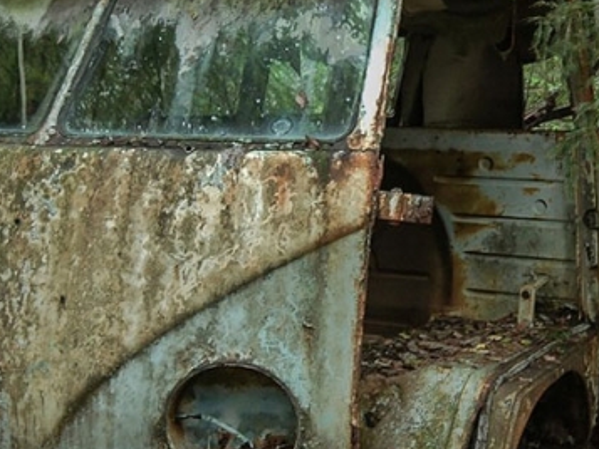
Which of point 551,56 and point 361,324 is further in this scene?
point 551,56

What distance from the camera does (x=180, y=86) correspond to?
3781mm

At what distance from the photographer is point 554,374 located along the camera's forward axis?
4209mm

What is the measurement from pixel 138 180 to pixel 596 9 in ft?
6.50

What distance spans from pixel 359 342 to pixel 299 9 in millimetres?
1223

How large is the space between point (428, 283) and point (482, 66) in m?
1.22

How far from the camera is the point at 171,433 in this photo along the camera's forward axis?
330cm

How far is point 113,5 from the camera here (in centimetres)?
400

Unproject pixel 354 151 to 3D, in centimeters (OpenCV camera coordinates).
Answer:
(17, -23, 338)

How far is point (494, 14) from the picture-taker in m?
5.37

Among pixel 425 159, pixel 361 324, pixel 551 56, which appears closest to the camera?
pixel 361 324

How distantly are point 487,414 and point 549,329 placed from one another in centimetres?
92

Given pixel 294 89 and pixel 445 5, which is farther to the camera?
pixel 445 5

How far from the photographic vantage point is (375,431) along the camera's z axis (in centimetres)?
393

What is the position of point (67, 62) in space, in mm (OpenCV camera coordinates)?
(-805, -570, 3958)

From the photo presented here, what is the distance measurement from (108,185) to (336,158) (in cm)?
73

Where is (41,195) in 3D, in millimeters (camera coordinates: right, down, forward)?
(-807, -93, 3565)

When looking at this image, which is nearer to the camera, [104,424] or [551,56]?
[104,424]

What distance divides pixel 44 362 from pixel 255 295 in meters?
0.66

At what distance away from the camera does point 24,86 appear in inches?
159

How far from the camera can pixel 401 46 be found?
19.7 ft

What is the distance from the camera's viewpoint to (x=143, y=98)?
12.4 feet

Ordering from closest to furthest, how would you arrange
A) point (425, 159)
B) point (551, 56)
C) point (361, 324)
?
point (361, 324), point (551, 56), point (425, 159)
